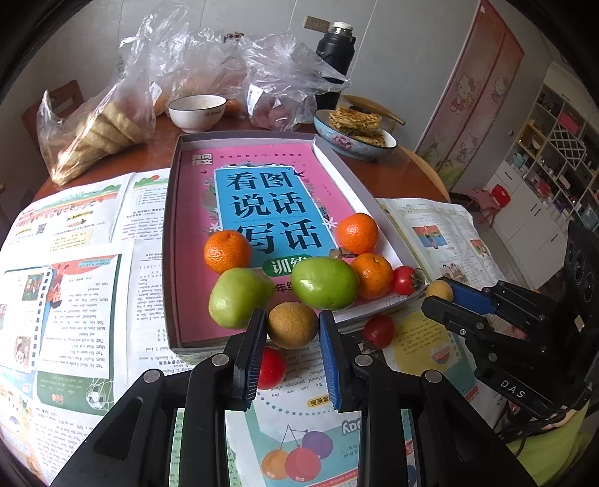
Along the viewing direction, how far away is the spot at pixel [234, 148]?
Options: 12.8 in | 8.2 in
12.8 in
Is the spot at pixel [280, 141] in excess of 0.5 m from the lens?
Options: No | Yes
No
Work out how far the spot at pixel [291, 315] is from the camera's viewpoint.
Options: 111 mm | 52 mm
111 mm
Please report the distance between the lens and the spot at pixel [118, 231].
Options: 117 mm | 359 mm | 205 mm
205 mm
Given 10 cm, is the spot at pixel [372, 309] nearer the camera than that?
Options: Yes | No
No
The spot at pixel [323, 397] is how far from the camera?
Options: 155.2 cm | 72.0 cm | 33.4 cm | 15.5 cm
15.5 cm
